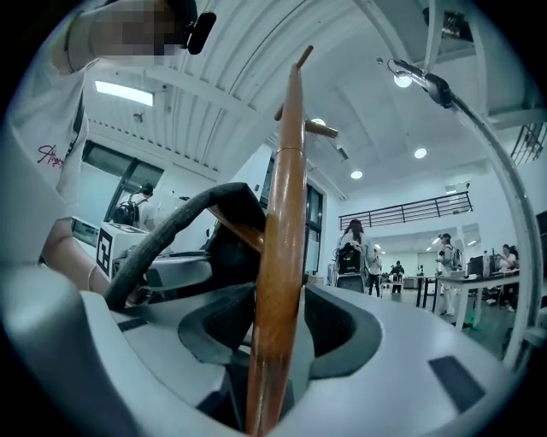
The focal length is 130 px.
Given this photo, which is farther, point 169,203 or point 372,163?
point 372,163

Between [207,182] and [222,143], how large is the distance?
1.141m

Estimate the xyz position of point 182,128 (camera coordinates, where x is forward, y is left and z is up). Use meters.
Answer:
(1.712, 1.655, 1.632)

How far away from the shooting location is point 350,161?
4183mm

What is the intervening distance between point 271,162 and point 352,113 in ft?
9.595

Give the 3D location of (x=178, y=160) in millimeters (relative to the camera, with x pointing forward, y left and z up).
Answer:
(2373, 2210, 1344)

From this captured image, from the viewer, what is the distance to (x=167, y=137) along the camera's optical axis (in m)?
1.895

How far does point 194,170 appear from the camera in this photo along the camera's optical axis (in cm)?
261.0

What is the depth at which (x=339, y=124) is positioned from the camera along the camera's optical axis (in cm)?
299.9

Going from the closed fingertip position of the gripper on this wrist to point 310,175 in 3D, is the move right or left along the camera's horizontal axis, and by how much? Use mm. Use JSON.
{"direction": "right", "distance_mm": 1431}

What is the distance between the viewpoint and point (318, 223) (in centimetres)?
537.4

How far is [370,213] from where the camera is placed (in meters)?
4.639

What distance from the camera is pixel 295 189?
112mm

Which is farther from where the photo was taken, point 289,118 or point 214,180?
point 214,180

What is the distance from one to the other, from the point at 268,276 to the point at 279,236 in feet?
0.107

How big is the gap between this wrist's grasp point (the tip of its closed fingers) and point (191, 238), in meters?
2.932

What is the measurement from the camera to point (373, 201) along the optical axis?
4.615 meters

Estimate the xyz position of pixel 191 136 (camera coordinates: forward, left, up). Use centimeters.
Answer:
(191.3, 155.9, 155.1)

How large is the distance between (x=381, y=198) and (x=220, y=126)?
584.7cm

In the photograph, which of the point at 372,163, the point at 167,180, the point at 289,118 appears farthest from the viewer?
the point at 372,163

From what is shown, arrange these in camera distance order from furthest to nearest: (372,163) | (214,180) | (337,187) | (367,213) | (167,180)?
(337,187) → (367,213) → (372,163) → (214,180) → (167,180)

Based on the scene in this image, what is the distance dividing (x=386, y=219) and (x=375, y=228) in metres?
0.548

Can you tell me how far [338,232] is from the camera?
567.1 centimetres

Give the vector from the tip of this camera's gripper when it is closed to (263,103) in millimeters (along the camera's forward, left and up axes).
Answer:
(1145, 136, 1470)

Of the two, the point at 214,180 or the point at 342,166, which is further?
the point at 342,166

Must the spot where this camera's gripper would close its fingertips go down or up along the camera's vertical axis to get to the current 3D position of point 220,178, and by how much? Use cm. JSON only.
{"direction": "up", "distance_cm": 101.3}

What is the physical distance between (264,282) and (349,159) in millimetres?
5352
